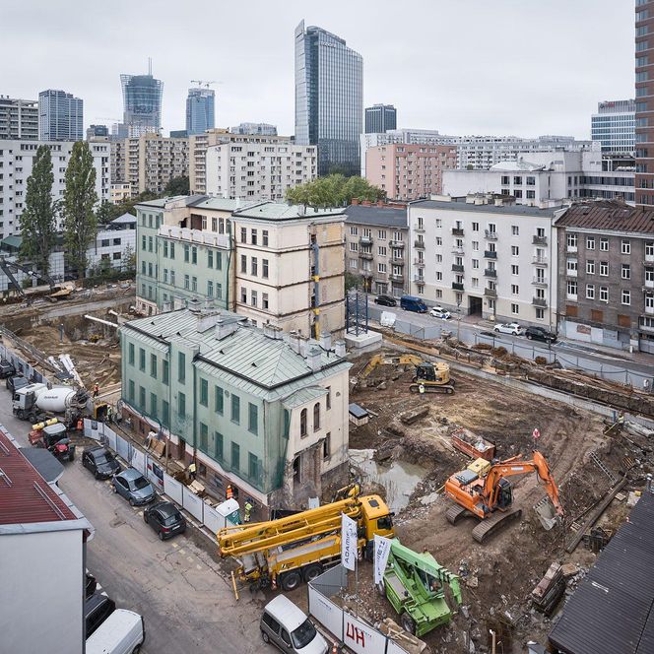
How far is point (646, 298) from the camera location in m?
56.4

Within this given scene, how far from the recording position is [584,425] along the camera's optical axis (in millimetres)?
42125

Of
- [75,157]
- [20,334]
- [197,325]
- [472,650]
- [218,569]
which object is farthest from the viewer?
[75,157]

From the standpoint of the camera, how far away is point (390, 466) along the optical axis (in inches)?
1507

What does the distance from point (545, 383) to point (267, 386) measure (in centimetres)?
2914

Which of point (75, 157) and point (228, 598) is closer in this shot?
point (228, 598)

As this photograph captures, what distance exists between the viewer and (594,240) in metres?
59.2

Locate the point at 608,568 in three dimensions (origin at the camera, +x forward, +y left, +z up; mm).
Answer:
(22516, -10641, -9151)

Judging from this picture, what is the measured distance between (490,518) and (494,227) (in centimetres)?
4528

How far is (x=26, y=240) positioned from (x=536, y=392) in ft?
221

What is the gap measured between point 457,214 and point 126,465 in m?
50.3

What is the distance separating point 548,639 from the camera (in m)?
21.5

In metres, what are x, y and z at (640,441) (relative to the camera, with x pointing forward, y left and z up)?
(40.31, -21.25, -7.77)

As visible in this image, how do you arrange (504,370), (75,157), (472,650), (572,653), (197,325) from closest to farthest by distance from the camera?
1. (572,653)
2. (472,650)
3. (197,325)
4. (504,370)
5. (75,157)

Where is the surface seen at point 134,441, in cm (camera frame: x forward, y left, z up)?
(3959, 1281, -764)

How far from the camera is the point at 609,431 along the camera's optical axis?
134ft

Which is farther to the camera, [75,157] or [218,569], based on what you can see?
[75,157]

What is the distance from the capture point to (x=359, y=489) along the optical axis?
31.2 meters

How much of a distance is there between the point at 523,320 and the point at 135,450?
1836 inches

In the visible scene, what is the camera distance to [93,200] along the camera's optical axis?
261 ft

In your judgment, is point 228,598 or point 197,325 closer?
point 228,598

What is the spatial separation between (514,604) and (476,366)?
29.5 meters

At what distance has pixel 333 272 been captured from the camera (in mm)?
56250
